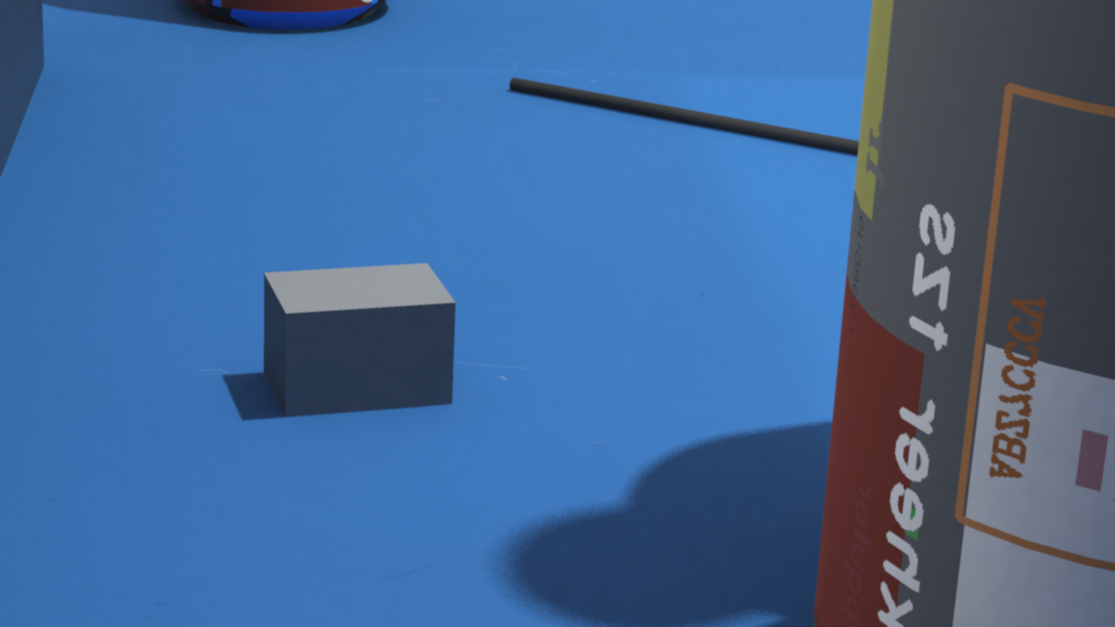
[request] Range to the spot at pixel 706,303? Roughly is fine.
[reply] 0.45 m.
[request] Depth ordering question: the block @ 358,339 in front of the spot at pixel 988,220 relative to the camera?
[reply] No.
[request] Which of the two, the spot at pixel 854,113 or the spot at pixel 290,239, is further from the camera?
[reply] The spot at pixel 854,113.
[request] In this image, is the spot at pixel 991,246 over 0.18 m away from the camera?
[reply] Yes.
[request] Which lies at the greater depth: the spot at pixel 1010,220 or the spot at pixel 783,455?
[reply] The spot at pixel 783,455.
